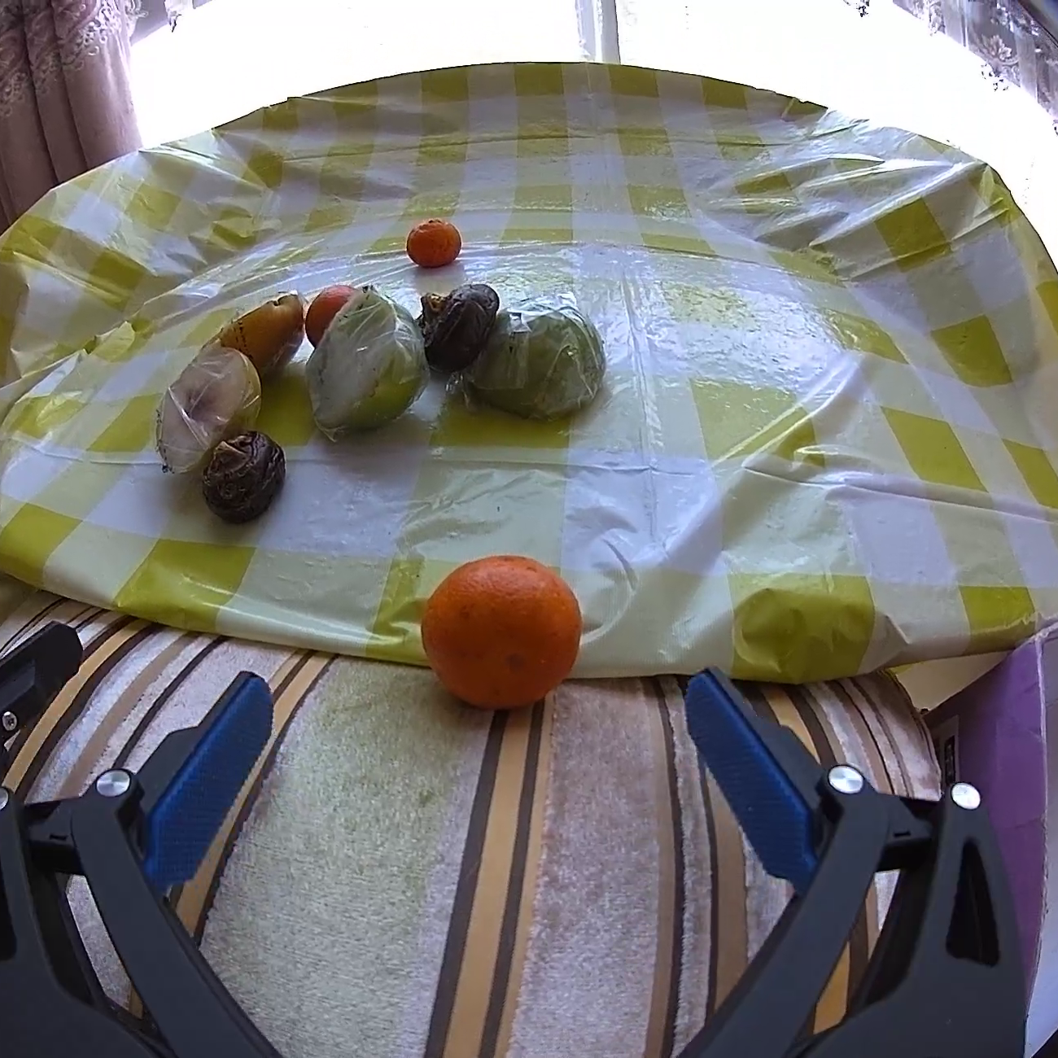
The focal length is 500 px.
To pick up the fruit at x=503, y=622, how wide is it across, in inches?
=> 1.6
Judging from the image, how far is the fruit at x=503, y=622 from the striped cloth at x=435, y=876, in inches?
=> 2.5
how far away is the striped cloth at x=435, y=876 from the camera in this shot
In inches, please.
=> 3.8
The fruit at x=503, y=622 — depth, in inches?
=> 4.6
